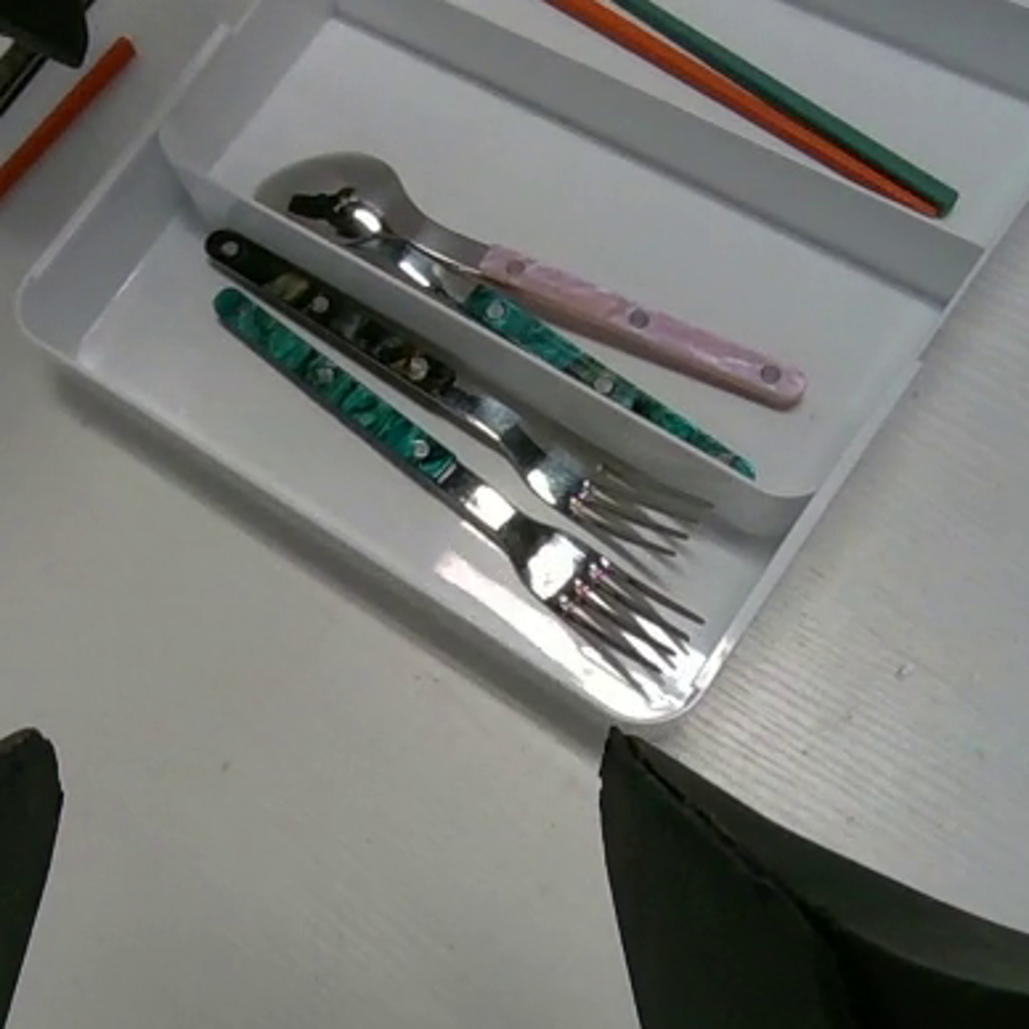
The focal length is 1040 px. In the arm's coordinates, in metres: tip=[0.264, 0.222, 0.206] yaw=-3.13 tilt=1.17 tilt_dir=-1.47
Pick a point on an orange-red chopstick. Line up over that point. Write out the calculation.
Orange-red chopstick: pixel (120, 54)
Spot straight below the gripper: (477, 852)
Offset right in the image ≈ -0.140 m
Offset up in the image ≈ 0.324 m
Image right, in the arm's axes = (cos(yaw), sin(yaw)) = (cos(-3.13), sin(-3.13)) = (-1.000, -0.012)
Image up, in the arm's axes = (-sin(yaw), cos(yaw)) = (0.012, -1.000)
Move = offset right · image right + offset up · image up = -0.140 · (-1.000, -0.012) + 0.324 · (0.012, -1.000) = (0.144, -0.322) m
New position = tip + move = (0.264, 0.222) + (0.144, -0.322) = (0.408, -0.100) m
Length of the move = √(0.144² + (-0.322)²) = 0.353 m
Lined up before moving (within 0.02 m)? 0.353 ≥ 0.02, so no
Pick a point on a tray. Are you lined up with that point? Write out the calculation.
Tray: pixel (526, 133)
Spot straight below the gripper: (477, 852)
Offset right in the image ≈ 0.025 m
Offset up in the image ≈ 0.258 m
Image right, in the arm's axes = (cos(yaw), sin(yaw)) = (cos(-3.13), sin(-3.13)) = (-1.000, -0.012)
Image up, in the arm's axes = (-sin(yaw), cos(yaw)) = (0.012, -1.000)
Move = offset right · image right + offset up · image up = 0.025 · (-1.000, -0.012) + 0.258 · (0.012, -1.000) = (-0.022, -0.258) m
New position = tip + move = (0.264, 0.222) + (-0.022, -0.258) = (0.242, -0.036) m
Length of the move = √((-0.022)² + (-0.258)²) = 0.259 m
Lined up (within 0.02 m)? 0.259 ≥ 0.02, so no
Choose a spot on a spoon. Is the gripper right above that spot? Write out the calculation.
Spoon: pixel (351, 200)
Spot straight below the gripper: (477, 852)
Offset right in the image ≈ -0.038 m
Offset up in the image ≈ 0.231 m
Image right, in the arm's axes = (cos(yaw), sin(yaw)) = (cos(-3.13), sin(-3.13)) = (-1.000, -0.012)
Image up, in the arm's axes = (-sin(yaw), cos(yaw)) = (0.012, -1.000)
Move = offset right · image right + offset up · image up = -0.038 · (-1.000, -0.012) + 0.231 · (0.012, -1.000) = (0.041, -0.231) m
New position = tip + move = (0.264, 0.222) + (0.041, -0.231) = (0.305, -0.009) m
Length of the move = √(0.041² + (-0.231)²) = 0.235 m
Lined up (within 0.02 m)? 0.235 ≥ 0.02, so no
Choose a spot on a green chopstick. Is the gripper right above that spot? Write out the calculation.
Green chopstick: pixel (857, 147)
Spot straight below the gripper: (477, 852)
Offset right in the image ≈ 0.137 m
Offset up in the image ≈ 0.233 m
Image right, in the arm's axes = (cos(yaw), sin(yaw)) = (cos(-3.13), sin(-3.13)) = (-1.000, -0.012)
Image up, in the arm's axes = (-sin(yaw), cos(yaw)) = (0.012, -1.000)
Move = offset right · image right + offset up · image up = 0.137 · (-1.000, -0.012) + 0.233 · (0.012, -1.000) = (-0.134, -0.235) m
New position = tip + move = (0.264, 0.222) + (-0.134, -0.235) = (0.130, -0.013) m
Length of the move = √((-0.134)² + (-0.235)²) = 0.271 m
Lined up (within 0.02 m)? 0.271 ≥ 0.02, so no
